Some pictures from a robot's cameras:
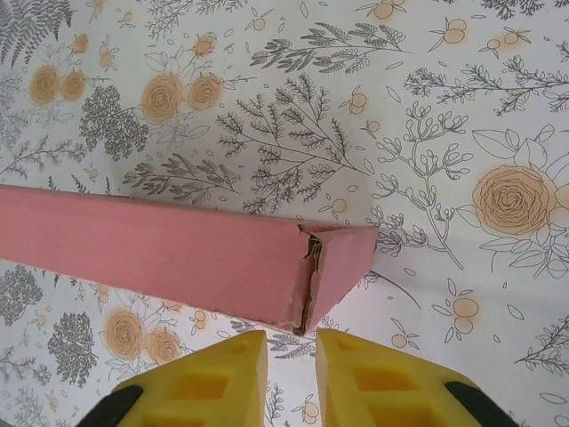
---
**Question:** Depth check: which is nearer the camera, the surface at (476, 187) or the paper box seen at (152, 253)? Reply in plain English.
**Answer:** Of the surface at (476, 187) and the paper box seen at (152, 253), the camera is closer to the paper box seen at (152, 253).

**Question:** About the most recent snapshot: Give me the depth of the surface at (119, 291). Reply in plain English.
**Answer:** Looking through the camera, the surface at (119, 291) is about 28 cm away.

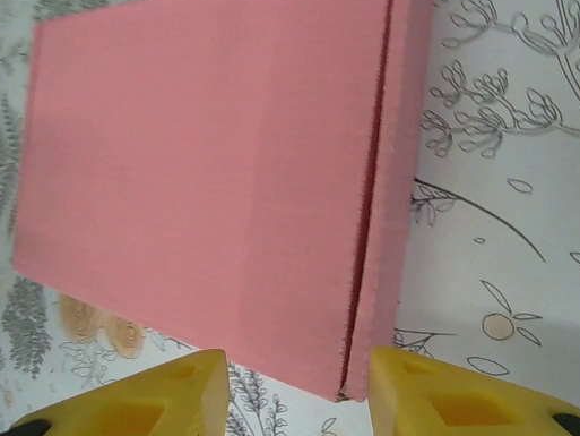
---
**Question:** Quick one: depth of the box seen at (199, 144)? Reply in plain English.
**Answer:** From the lens, the box seen at (199, 144) is about 16 cm away.

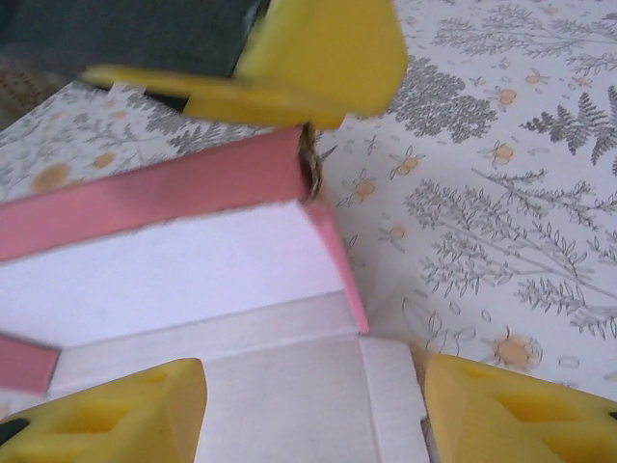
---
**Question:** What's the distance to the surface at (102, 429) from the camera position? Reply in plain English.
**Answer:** The camera's distance to the surface at (102, 429) comes out to 7 cm.

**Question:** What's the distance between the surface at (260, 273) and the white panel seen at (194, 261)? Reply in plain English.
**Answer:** The Euclidean distance from the surface at (260, 273) to the white panel seen at (194, 261) measures 3 cm.

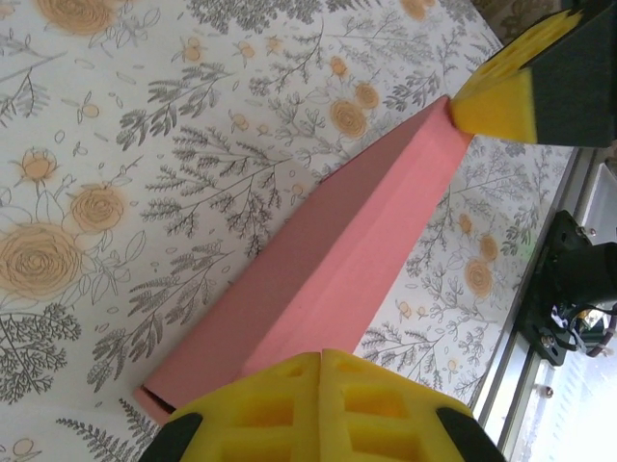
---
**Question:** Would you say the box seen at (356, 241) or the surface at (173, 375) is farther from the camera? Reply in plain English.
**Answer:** Of the box seen at (356, 241) and the surface at (173, 375), the camera is farther from the surface at (173, 375).

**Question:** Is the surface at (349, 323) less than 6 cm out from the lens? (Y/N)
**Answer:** N.

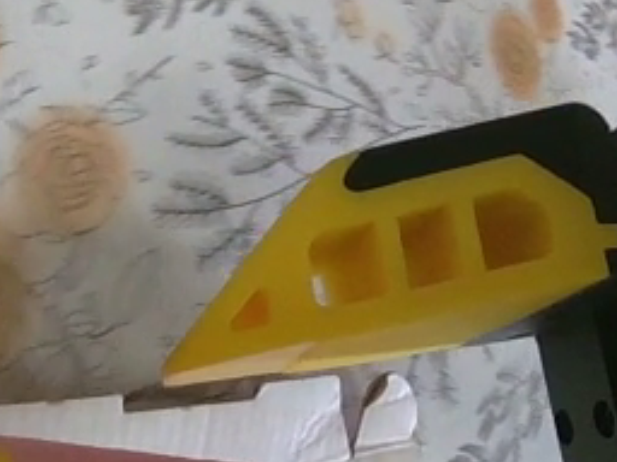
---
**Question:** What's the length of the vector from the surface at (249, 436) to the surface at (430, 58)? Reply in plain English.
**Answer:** From the surface at (249, 436) to the surface at (430, 58) it is 16 cm.

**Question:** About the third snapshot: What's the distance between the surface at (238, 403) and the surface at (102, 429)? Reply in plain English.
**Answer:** The actual distance between the surface at (238, 403) and the surface at (102, 429) is close to 14 cm.

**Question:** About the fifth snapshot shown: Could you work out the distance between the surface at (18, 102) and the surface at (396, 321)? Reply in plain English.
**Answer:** The real-world distance between the surface at (18, 102) and the surface at (396, 321) is approximately 12 cm.

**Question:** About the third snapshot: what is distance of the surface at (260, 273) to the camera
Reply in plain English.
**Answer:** From where the picture was taken, the surface at (260, 273) is about 19 cm away.

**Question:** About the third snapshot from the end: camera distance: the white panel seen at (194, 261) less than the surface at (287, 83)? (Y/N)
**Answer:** N.

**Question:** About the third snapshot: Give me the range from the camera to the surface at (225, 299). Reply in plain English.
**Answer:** Looking through the camera, the surface at (225, 299) is about 21 cm away.

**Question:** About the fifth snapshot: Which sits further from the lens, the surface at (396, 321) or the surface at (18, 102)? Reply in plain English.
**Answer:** From the camera's viewpoint, the farther of the surface at (18, 102) and the surface at (396, 321) is the surface at (18, 102).

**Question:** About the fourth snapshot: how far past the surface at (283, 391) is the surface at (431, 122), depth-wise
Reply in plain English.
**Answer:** The depth gap between the surface at (283, 391) and the farther surface at (431, 122) is 11 cm.

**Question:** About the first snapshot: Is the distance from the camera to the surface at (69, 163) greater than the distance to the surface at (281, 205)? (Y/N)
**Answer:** Y.

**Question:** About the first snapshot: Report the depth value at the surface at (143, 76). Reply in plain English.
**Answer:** Looking through the camera, the surface at (143, 76) is about 29 cm away.

